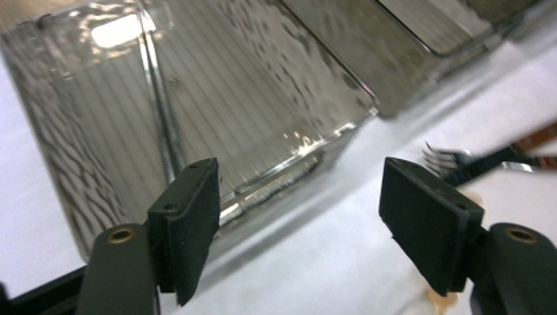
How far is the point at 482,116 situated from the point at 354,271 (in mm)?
183

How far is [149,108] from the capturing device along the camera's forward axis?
0.738 feet

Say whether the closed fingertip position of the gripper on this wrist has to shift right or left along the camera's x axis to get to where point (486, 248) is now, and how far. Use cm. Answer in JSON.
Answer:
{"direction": "right", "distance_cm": 3.7}

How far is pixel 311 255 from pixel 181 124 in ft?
0.45

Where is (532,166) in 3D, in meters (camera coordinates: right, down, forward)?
(0.203, 0.006, 0.226)

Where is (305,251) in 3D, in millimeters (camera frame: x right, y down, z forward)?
(18, 63, 191)

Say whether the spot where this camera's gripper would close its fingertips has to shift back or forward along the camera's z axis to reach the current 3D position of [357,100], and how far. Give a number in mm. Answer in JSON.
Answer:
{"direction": "forward", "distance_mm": 52}

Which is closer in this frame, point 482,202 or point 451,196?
point 451,196

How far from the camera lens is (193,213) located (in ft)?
0.24

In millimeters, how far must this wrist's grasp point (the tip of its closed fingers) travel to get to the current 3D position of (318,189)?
100

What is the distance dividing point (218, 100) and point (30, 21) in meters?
0.18

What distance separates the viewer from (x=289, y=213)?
0.20 meters

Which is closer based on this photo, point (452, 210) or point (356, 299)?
point (452, 210)

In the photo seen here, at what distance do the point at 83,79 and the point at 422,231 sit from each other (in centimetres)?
26.5

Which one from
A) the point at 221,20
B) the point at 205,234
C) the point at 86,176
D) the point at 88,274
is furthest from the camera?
the point at 221,20

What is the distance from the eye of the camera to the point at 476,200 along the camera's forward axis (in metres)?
0.22

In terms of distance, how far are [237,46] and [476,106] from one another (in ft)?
0.73

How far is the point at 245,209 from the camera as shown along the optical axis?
16.5 cm

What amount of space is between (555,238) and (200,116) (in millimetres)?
282

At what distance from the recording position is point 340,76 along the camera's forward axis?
0.17m

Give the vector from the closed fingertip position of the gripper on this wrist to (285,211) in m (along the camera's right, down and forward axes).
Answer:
(-0.004, 0.031, 0.087)

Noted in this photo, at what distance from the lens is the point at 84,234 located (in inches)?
4.52

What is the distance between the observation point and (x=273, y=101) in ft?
0.78

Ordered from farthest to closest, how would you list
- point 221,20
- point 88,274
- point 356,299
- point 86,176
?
point 221,20 > point 356,299 > point 86,176 > point 88,274

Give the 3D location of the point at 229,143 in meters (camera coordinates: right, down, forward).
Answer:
(-0.038, -0.011, 0.219)

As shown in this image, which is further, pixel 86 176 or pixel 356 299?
pixel 356 299

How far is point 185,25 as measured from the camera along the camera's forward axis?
0.26m
